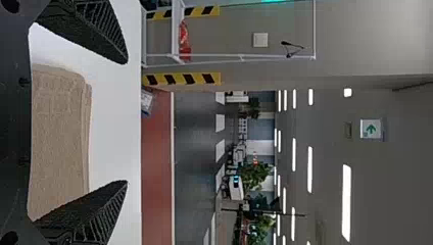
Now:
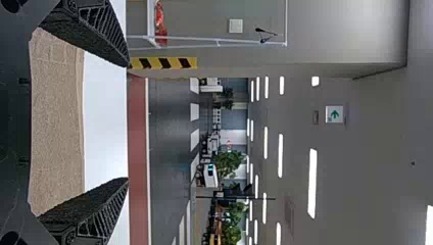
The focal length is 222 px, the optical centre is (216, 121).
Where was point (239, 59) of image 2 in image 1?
[264, 74]
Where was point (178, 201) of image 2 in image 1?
[202, 213]
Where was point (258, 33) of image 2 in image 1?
[284, 46]
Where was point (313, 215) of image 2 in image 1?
[347, 238]
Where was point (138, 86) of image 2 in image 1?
[163, 99]
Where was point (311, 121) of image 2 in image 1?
[344, 135]
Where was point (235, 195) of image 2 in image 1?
[261, 209]
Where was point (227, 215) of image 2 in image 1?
[253, 229]
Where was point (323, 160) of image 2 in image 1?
[358, 177]
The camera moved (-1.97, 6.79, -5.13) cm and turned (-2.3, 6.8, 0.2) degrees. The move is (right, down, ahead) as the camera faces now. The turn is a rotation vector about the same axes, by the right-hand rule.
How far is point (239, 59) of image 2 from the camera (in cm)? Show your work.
Same point in image 1: (264, 74)
Lens distortion: small
Without the rotation = (264, 74) rotated by (2.3, -6.8, -0.2) degrees = (237, 65)
Shift in y = 65 − 59 = 6 px, too small to triangulate
Depth by eye ≈ 203.2 cm
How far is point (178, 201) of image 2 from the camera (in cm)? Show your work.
Same point in image 1: (202, 213)
Lens distortion: small
Without the rotation = (202, 213) rotated by (2.3, -6.8, -0.2) degrees = (176, 204)
Shift in y = 204 − 201 = 3 px, too small to triangulate
Depth by eye ≈ 503.1 cm
